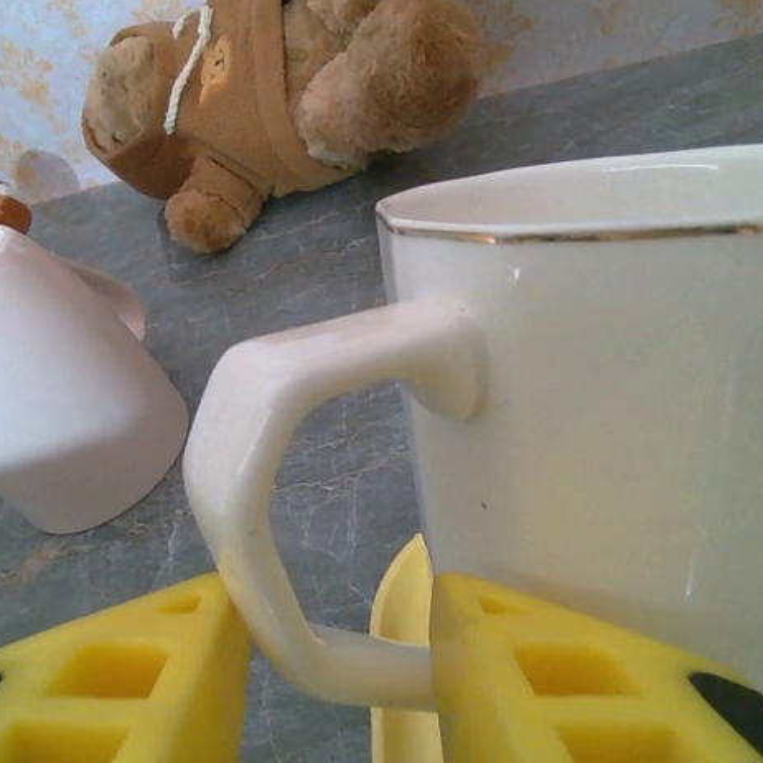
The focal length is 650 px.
Aiming the end effector at the upright cream mug at column 633, row 417 requires, in the camera image, a move up.
To bring the tool in line with the upright cream mug at column 633, row 417, nudge it right.
